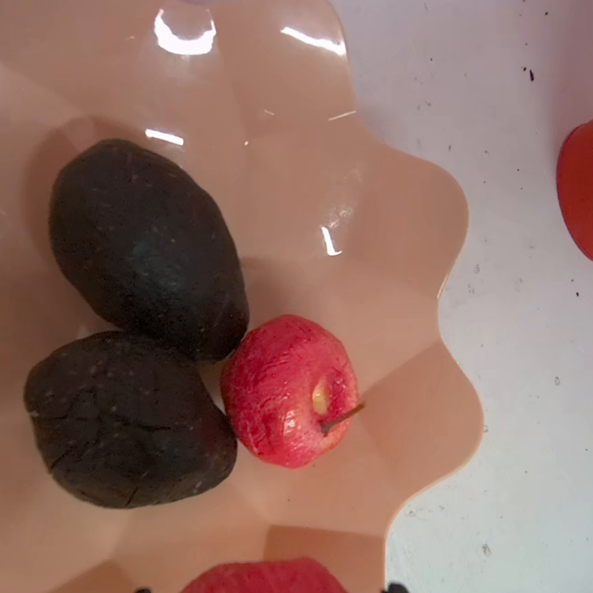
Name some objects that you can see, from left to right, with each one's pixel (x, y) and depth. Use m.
black avocado: [119, 419]; 0.144 m
black avocado: [150, 251]; 0.157 m

